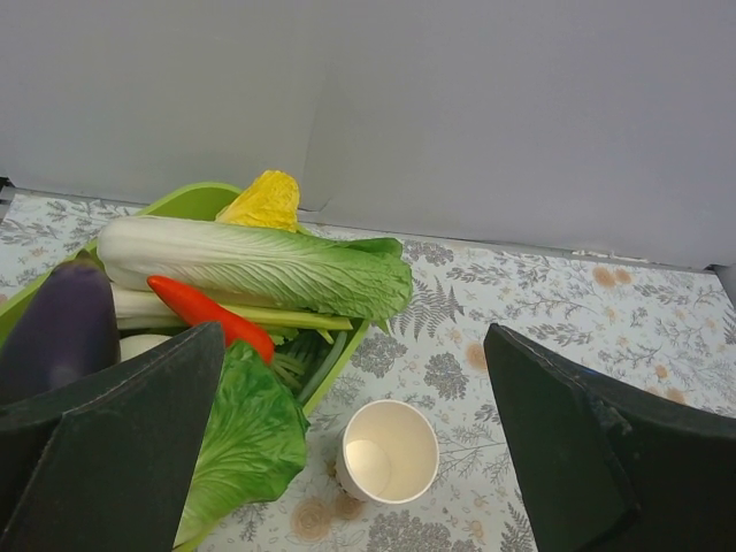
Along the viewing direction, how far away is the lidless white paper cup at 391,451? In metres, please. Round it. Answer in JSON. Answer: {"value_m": 0.48}
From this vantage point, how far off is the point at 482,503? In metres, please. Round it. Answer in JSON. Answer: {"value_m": 0.50}
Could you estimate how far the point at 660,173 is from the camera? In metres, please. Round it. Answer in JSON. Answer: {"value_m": 0.61}
